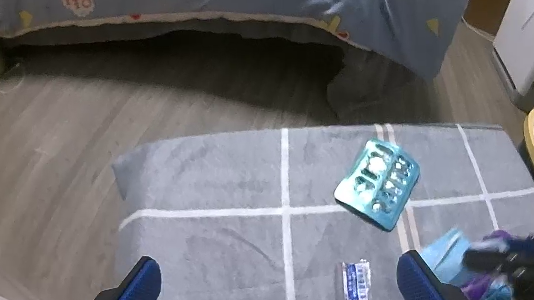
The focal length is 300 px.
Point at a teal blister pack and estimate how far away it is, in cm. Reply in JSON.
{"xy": [376, 188], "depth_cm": 29.3}
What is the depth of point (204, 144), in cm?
32.4
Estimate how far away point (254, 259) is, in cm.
25.6
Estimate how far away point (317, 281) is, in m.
0.246
